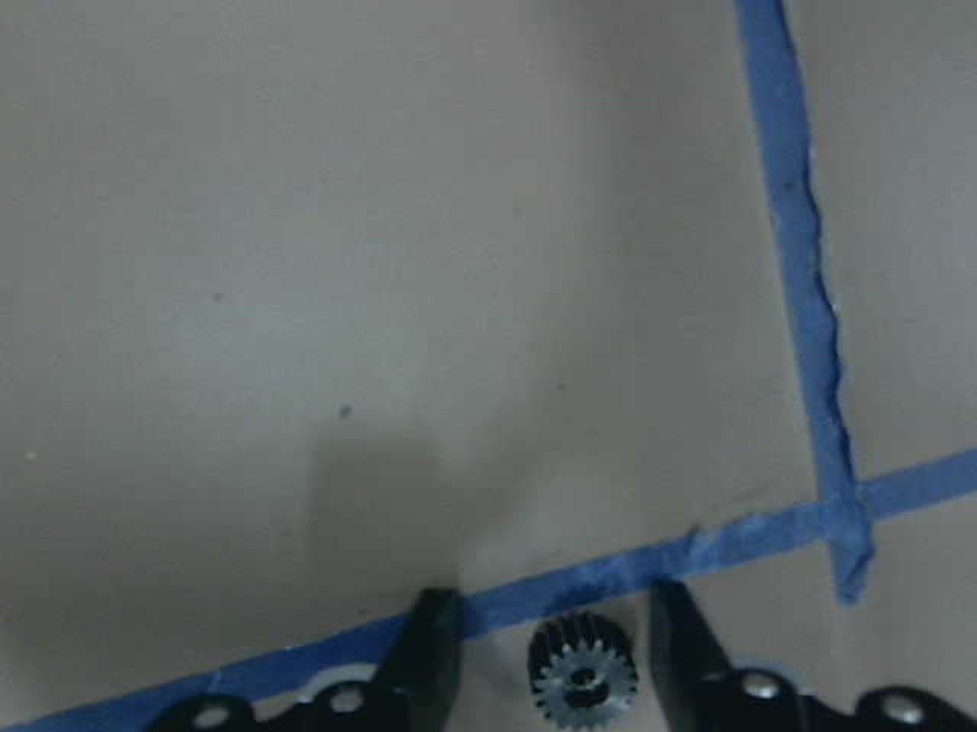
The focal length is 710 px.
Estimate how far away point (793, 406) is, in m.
0.14
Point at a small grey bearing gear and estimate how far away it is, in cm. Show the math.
Location: (582, 664)
Opposite edges: (530, 682), (632, 659)
Apparent size = sqrt((632 - 530)^2 + (682 - 659)^2) = 105 px
Real size ≈ 2.2 cm
Depth = focal length * real size / apparent size = 710 * 2.2 / 105 = 14.9 cm
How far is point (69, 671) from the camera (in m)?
0.15
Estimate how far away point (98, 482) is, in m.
0.14
